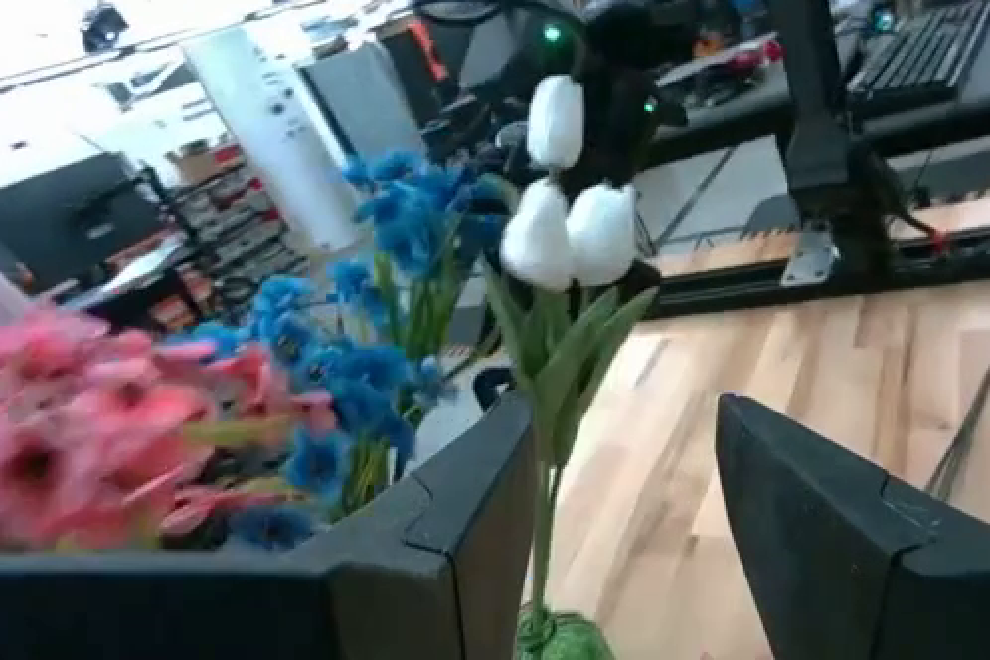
Q: To push the blue blossom at (319, 464) off the farther of the photo's left and right edges, which side of it do I poke, right or left?
(A) left (B) right
A: A
Q: If the blue blossom at (319, 464) is towed to the right on screen, is it being pulled toward the white flower at (601, 215)?
(A) no (B) yes
A: B
